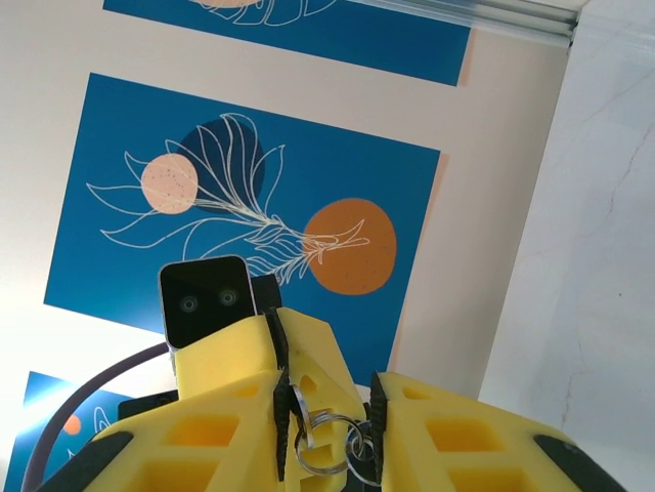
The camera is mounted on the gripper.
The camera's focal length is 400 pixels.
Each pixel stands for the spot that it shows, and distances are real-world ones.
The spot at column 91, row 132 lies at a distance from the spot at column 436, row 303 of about 65.7 centimeters.
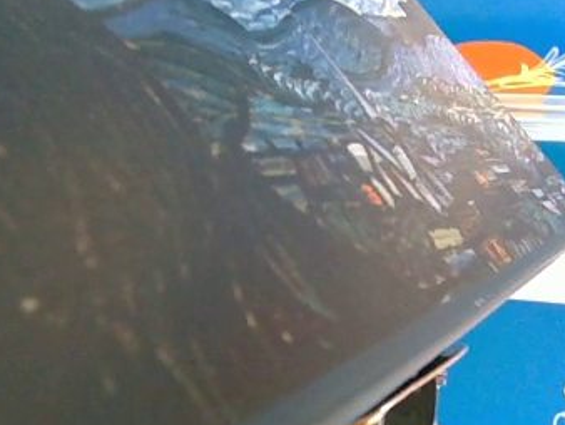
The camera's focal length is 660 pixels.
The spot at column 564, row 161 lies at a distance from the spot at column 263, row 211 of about 84.4 centimeters.
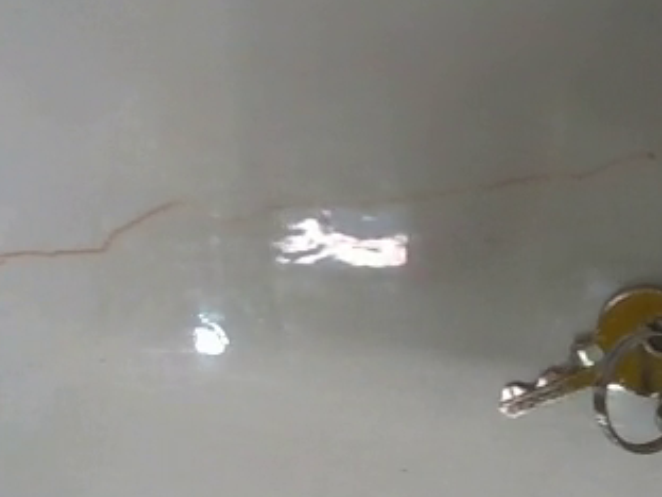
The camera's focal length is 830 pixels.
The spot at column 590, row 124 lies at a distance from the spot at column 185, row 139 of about 5.7 centimeters.
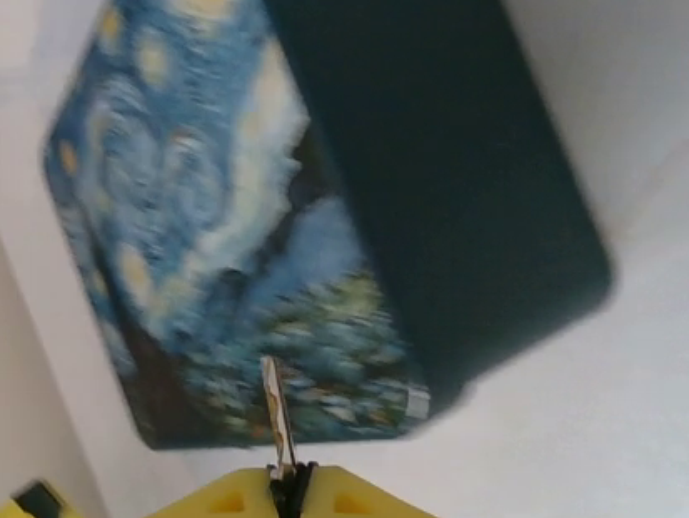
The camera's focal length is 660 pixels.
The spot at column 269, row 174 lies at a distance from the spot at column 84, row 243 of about 13.4 centimeters.
